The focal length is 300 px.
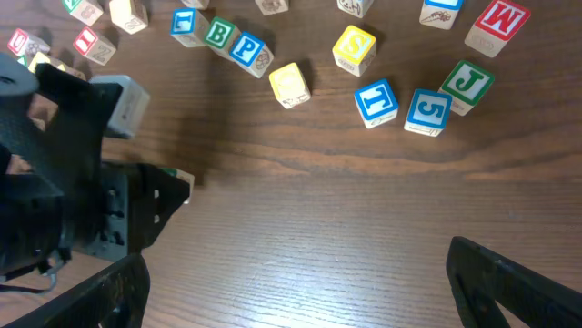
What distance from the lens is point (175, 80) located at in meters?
0.36

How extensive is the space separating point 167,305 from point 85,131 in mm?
222

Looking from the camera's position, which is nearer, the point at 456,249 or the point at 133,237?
the point at 456,249

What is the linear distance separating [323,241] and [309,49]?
0.653 feet

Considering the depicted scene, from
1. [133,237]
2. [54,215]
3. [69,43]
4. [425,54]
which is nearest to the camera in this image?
[54,215]

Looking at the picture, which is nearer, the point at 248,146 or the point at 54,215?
the point at 54,215

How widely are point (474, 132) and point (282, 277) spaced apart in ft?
0.74

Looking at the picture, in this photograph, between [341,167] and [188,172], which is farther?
[188,172]

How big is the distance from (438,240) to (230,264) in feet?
0.67

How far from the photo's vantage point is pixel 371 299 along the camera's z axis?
0.879 feet

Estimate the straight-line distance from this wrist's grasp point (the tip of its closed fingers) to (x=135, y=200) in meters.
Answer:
0.15

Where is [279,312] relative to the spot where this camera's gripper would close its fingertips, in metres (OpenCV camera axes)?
(-0.008, 0.113, 0.195)

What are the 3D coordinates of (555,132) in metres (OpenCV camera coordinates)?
(0.223, -0.025, 0.244)

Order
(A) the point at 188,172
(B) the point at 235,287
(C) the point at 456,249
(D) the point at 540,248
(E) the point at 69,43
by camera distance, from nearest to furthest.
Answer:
(C) the point at 456,249
(D) the point at 540,248
(B) the point at 235,287
(A) the point at 188,172
(E) the point at 69,43

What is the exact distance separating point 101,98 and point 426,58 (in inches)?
10.94

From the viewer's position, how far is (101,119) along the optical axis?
0.651ft

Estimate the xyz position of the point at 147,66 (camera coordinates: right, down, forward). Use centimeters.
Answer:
(-17.8, -12.1, 37.3)

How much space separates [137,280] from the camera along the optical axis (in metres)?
0.09

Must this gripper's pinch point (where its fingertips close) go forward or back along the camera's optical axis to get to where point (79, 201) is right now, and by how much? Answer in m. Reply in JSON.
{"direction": "forward", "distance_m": 0.091}

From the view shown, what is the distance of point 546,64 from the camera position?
252mm

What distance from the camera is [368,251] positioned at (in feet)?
0.90

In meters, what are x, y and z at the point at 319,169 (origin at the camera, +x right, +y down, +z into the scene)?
(0.032, 0.007, 0.296)

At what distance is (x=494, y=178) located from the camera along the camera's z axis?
9.93 inches

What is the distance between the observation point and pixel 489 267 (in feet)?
0.24

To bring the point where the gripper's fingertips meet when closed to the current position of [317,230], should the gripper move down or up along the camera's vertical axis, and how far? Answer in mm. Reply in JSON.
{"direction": "down", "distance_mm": 31}

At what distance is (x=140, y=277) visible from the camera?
9.2 centimetres

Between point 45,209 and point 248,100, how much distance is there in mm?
208
